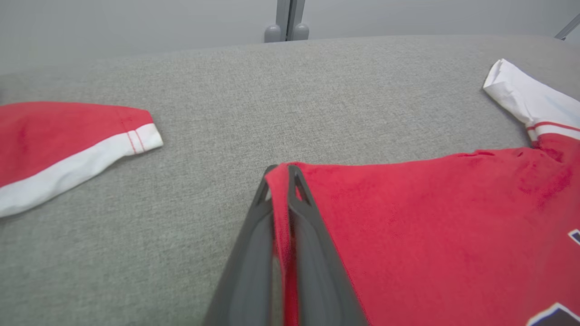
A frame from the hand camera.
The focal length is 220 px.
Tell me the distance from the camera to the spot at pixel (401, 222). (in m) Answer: 0.131
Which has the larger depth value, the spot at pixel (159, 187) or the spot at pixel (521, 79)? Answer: spot at pixel (521, 79)
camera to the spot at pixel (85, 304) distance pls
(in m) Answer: 0.099
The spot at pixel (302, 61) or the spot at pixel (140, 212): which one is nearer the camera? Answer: spot at pixel (140, 212)
